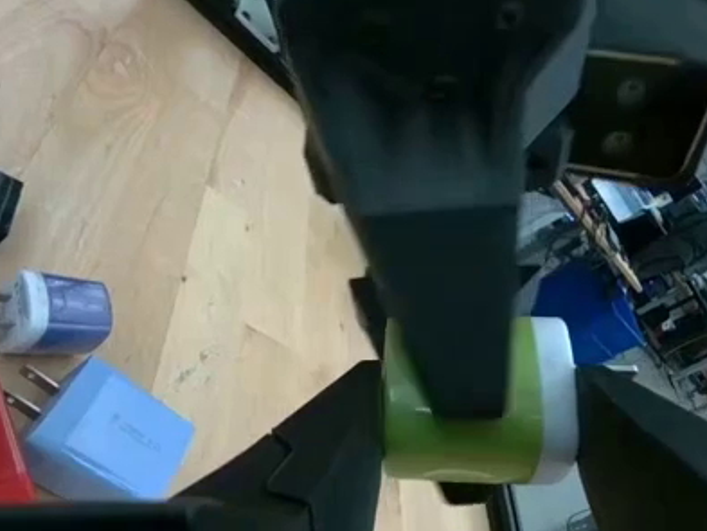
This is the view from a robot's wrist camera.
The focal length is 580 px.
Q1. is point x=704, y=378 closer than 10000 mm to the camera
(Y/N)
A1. Y

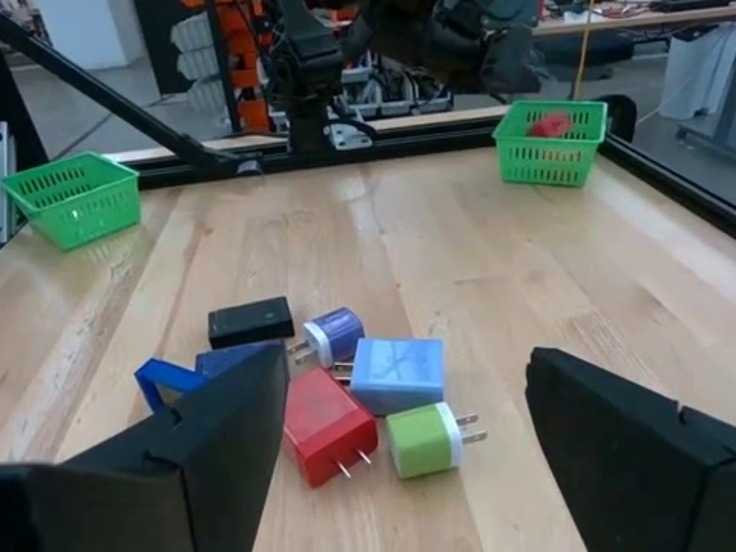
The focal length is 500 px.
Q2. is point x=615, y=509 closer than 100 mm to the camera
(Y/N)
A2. Y

